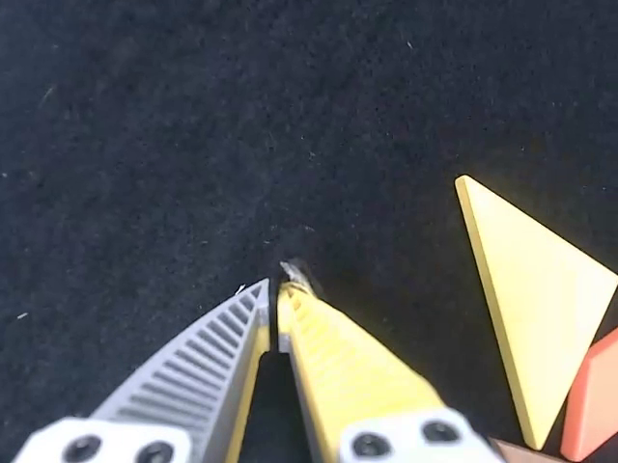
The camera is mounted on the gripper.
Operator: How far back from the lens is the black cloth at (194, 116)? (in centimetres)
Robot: Approximately 15.2 centimetres.
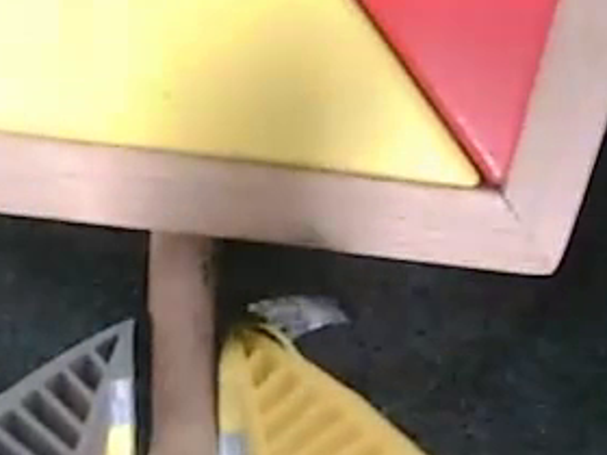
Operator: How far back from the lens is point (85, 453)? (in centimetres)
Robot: Approximately 10.1 centimetres.
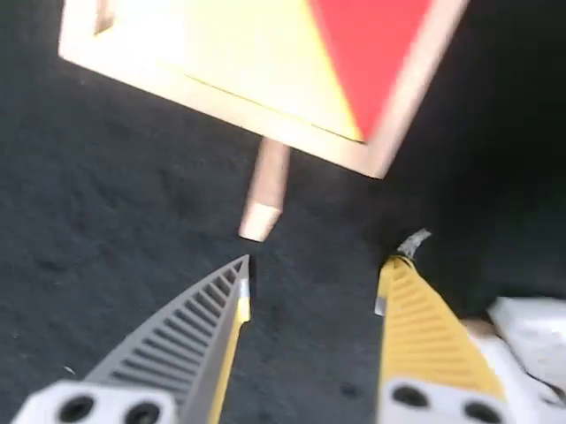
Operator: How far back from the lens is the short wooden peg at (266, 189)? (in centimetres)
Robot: Approximately 14.7 centimetres.
